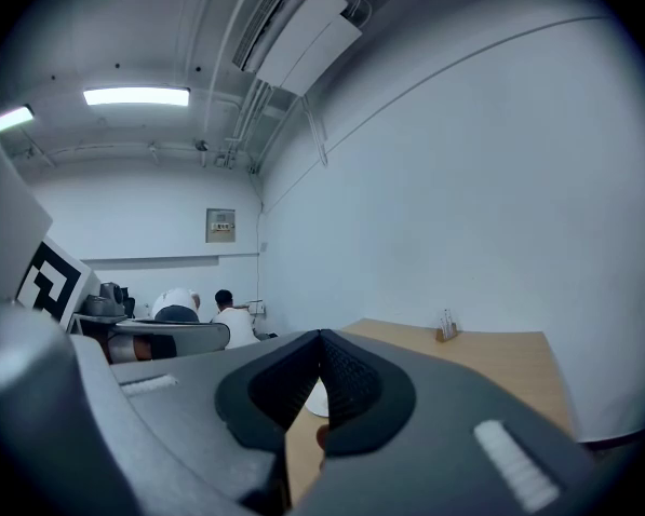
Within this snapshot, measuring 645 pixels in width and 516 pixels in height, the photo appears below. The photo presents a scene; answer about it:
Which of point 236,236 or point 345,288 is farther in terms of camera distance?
point 236,236

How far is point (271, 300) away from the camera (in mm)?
2316

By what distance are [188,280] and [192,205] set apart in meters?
1.016

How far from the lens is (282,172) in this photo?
72.73 inches

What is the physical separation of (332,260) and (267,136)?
2.015 meters

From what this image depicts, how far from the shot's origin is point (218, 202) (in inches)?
81.06

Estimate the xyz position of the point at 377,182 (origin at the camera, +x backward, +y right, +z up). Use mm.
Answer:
(-890, 328, 446)

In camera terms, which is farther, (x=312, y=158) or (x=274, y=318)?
(x=274, y=318)

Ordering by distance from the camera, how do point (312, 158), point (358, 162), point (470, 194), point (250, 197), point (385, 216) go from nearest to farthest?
point (470, 194) < point (385, 216) < point (358, 162) < point (312, 158) < point (250, 197)

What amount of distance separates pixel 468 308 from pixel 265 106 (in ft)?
7.964

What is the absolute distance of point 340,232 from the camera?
3.809 feet

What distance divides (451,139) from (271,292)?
2424 mm

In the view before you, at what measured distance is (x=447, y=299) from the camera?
25.15 inches

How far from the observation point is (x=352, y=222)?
1067 mm

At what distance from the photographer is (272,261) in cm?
217.4

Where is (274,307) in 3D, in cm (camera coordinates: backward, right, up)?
(-223.2, -67.5, -70.1)

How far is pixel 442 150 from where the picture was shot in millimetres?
584

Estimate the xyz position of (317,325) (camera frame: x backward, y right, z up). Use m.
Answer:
(-1.465, -0.051, -0.631)

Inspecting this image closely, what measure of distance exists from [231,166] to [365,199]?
227.4 centimetres

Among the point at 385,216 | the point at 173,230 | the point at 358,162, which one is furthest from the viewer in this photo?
the point at 173,230

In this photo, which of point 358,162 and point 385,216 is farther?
point 358,162

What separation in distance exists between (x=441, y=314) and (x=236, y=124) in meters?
2.567

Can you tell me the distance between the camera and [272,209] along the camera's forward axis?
6.887 feet
